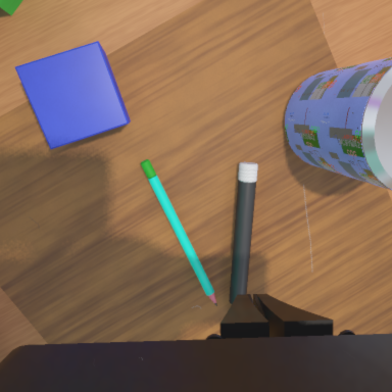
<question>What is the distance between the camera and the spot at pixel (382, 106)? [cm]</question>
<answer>17</answer>
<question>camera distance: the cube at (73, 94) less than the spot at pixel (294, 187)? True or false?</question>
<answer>true</answer>
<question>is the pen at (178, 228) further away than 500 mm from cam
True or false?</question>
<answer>false</answer>
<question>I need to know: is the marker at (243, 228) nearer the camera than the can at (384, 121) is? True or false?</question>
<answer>false</answer>
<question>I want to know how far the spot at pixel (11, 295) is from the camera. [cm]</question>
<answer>28</answer>
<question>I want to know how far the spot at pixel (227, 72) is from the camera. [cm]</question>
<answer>27</answer>
